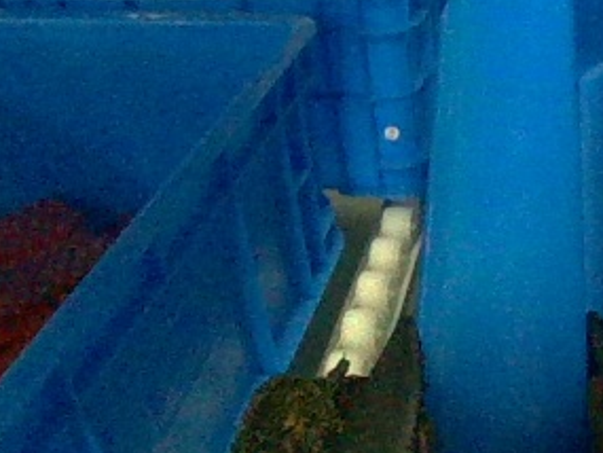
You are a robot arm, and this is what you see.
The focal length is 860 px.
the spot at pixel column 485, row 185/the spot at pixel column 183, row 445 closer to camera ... The spot at pixel column 485, row 185
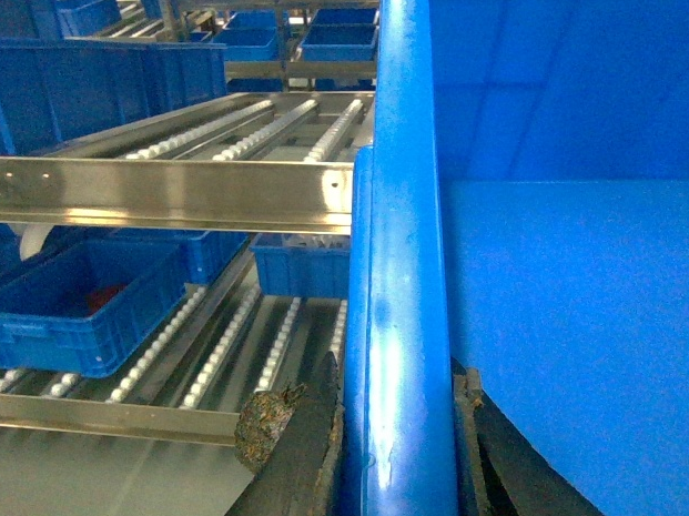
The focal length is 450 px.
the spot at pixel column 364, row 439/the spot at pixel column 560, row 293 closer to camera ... The spot at pixel column 364, row 439
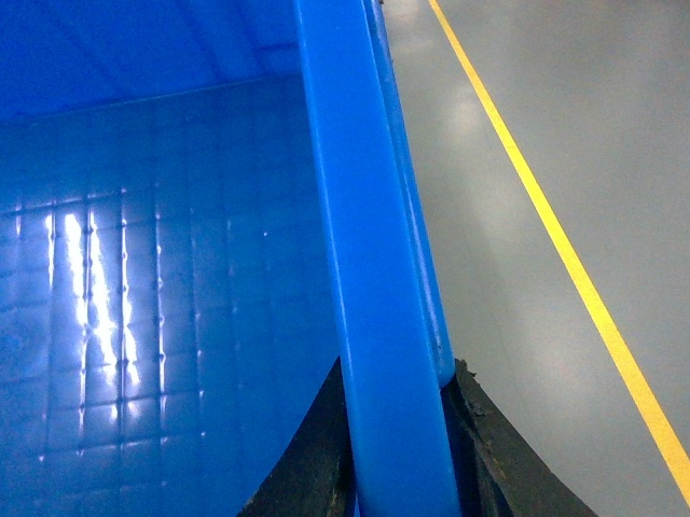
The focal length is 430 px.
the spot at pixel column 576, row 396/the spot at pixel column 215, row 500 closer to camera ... The spot at pixel column 215, row 500
